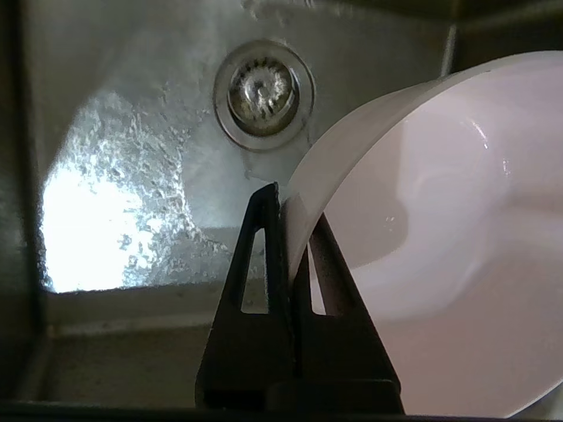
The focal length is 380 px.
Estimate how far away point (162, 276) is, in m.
0.444
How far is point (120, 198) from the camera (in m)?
0.405
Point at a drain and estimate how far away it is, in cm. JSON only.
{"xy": [262, 84], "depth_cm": 42.3}
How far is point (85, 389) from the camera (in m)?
0.359
